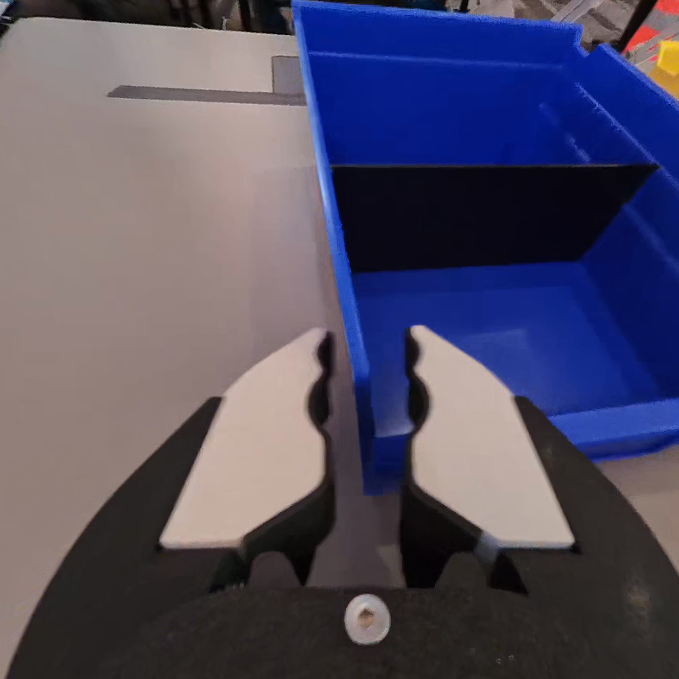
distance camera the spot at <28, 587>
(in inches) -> 6.1 in.
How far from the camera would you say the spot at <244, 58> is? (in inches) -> 17.8 in.
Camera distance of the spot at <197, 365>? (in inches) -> 8.5 in.
